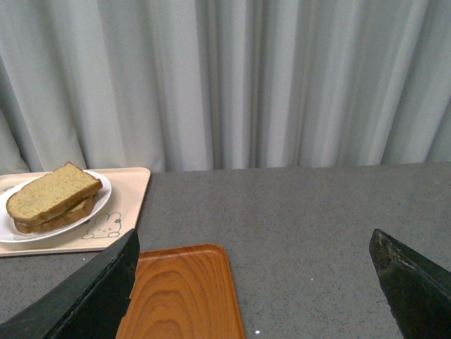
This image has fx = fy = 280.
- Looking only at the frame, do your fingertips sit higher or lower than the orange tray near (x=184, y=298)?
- higher
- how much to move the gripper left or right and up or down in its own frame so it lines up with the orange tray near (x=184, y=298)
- left 6.7 centimeters / down 28.1 centimeters
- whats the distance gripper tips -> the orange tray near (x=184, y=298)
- 33.9 centimeters
